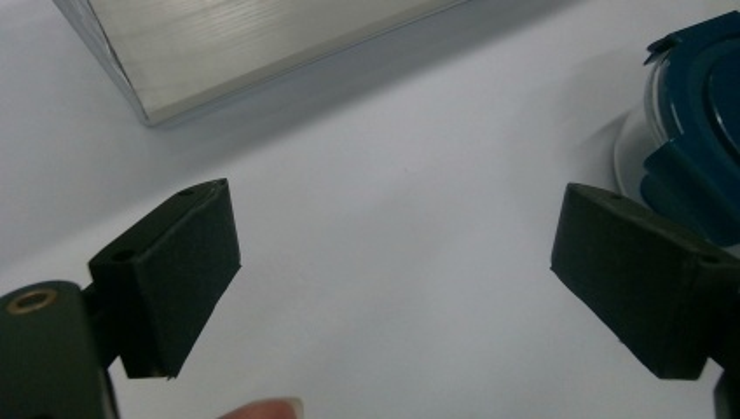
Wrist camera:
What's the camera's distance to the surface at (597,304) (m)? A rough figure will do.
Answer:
approx. 0.09 meters
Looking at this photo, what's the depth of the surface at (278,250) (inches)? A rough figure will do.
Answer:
approx. 8 inches
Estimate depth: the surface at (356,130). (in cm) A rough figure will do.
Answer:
approx. 24 centimeters
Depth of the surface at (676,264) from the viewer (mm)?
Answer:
approx. 68 millimeters
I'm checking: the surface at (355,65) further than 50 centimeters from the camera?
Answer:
no
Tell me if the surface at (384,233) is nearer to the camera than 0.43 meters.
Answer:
yes
